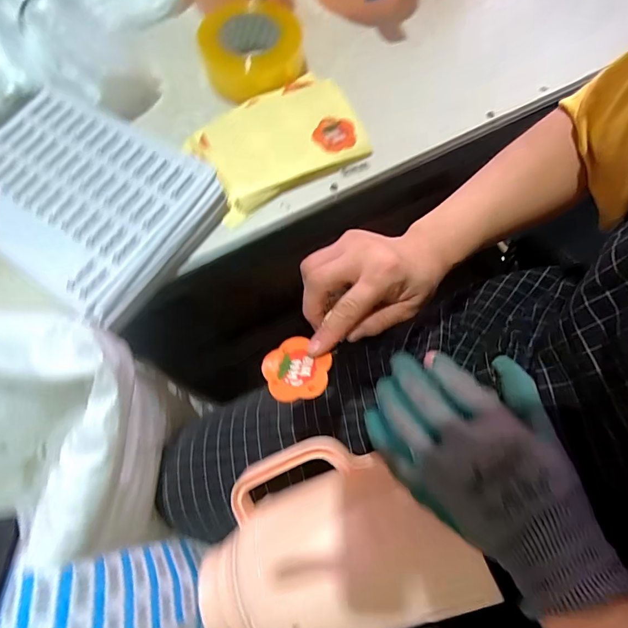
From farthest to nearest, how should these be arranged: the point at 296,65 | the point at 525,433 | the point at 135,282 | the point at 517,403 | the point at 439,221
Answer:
the point at 296,65, the point at 135,282, the point at 439,221, the point at 517,403, the point at 525,433

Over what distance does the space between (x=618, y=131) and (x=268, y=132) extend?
1.181ft

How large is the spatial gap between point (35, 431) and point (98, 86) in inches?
16.65

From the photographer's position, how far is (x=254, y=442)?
41.1cm

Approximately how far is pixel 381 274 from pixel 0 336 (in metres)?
0.333

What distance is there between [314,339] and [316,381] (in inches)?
1.32

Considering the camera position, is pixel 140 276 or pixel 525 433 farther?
pixel 140 276

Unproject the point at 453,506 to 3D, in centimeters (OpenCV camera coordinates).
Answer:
(9.1, 12.5, 25.0)

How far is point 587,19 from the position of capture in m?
0.588

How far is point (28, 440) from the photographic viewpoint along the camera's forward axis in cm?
37.2

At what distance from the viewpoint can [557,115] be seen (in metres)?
0.369

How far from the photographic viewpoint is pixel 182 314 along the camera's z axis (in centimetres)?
86.1

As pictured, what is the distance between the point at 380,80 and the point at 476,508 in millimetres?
586

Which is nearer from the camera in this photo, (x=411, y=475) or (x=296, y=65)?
(x=411, y=475)

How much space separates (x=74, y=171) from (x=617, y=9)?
2.680ft

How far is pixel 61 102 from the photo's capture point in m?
0.490

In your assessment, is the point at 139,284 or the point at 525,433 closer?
the point at 525,433

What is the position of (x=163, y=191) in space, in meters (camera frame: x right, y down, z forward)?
(-0.173, -0.140, 0.438)

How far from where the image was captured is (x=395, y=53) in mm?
586

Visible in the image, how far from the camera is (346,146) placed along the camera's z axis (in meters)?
0.489

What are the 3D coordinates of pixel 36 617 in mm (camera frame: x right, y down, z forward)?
(-210, 229, 282)

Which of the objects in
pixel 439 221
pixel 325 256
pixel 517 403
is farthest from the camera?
pixel 439 221

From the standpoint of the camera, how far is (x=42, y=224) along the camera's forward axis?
1.395 feet
